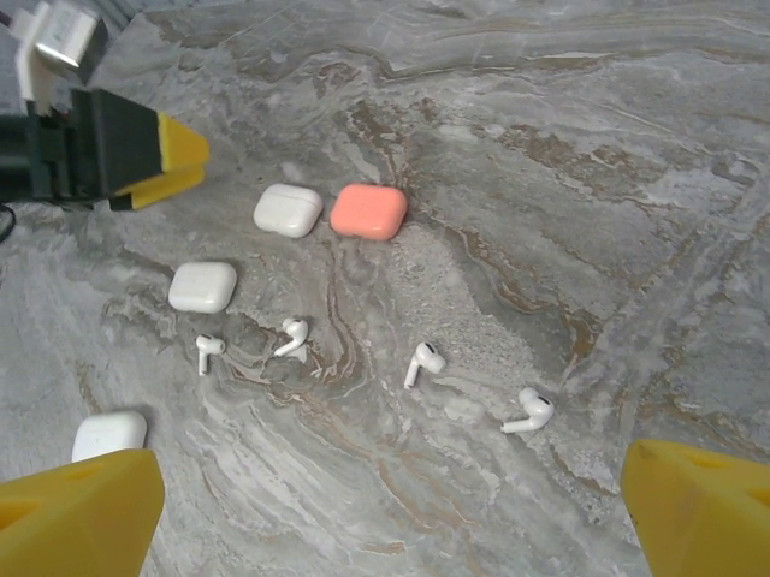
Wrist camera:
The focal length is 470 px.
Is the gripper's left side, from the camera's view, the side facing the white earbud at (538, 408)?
No
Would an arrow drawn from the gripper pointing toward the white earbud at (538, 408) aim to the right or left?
Right
